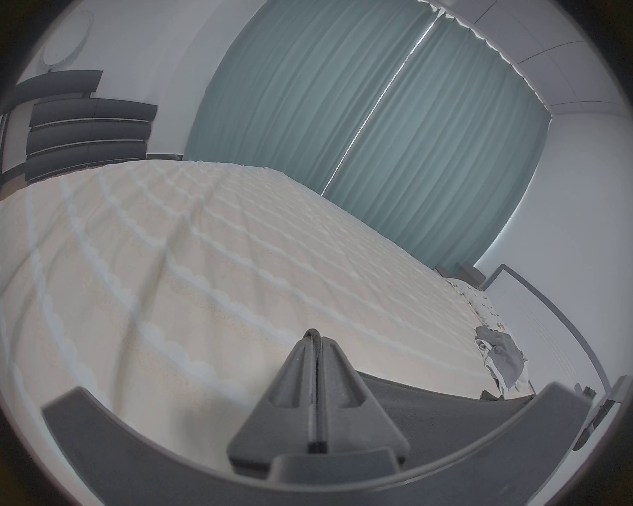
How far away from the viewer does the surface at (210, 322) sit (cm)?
14.4
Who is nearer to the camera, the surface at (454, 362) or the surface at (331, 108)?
surface at (454, 362)
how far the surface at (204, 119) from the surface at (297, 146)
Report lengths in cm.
110.2
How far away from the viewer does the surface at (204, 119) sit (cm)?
127.5
